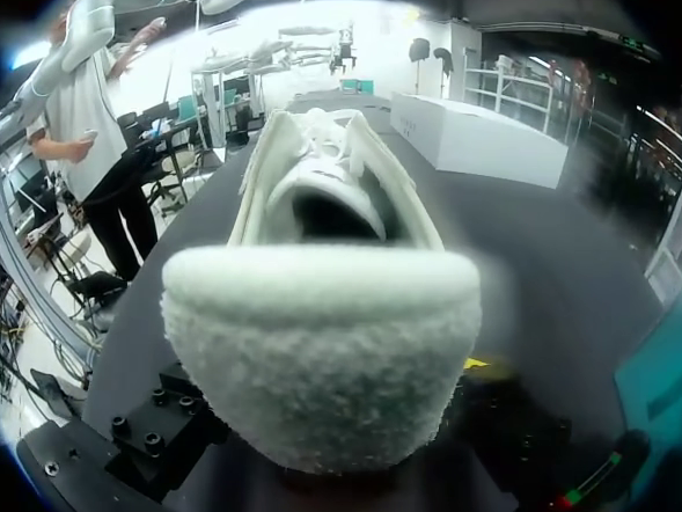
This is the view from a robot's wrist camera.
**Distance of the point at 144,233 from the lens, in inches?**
38.7 inches

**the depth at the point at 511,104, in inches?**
102.0 inches

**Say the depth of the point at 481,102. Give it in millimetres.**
3284 millimetres

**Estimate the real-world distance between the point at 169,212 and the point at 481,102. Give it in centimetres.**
502.4 centimetres

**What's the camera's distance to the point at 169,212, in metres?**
1.888 metres

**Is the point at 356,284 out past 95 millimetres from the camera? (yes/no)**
No

